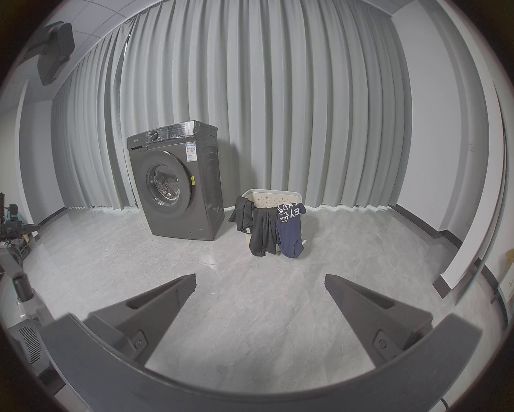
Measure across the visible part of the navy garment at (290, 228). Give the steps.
Actual span: about 30.6 cm
Edge pixels: (289, 257), (291, 203)
Apparent span = sqrt((291 - 289)^2 + (257 - 203)^2) = 54 px
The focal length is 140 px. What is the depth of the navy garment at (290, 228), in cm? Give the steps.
Distance = focal length * actual span / apparent span = 140 * 30.6 / 54 = 79.3 cm
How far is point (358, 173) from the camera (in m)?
1.298
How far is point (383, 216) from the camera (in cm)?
129.9
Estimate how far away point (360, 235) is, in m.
1.026
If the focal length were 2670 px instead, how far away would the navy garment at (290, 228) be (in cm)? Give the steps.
Distance = focal length * actual span / apparent span = 2670 * 30.6 / 54 = 1513.0 cm
